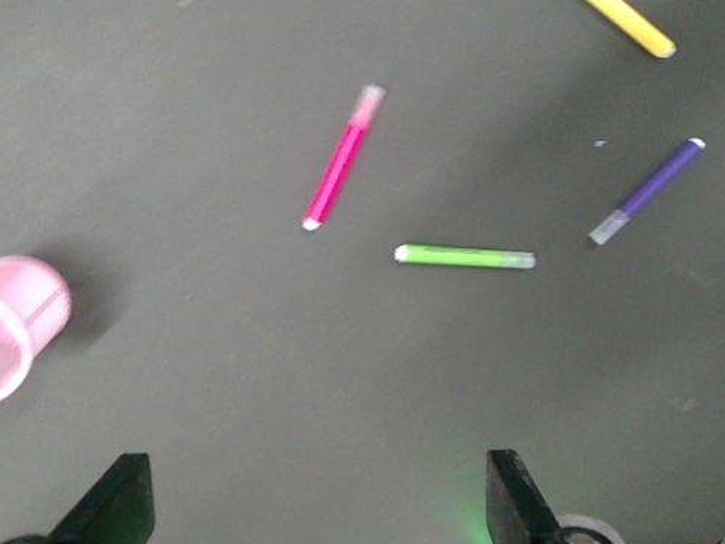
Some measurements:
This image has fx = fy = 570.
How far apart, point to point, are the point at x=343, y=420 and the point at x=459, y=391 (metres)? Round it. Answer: The distance is about 0.12 metres.
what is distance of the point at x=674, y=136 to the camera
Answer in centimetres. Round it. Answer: I'd estimate 54 centimetres.
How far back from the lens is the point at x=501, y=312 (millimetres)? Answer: Roughly 572 millimetres.
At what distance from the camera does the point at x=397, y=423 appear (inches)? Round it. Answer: It's roughly 23 inches from the lens.
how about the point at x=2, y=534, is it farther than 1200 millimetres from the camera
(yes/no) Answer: No.
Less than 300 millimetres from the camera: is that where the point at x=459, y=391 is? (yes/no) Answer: No.
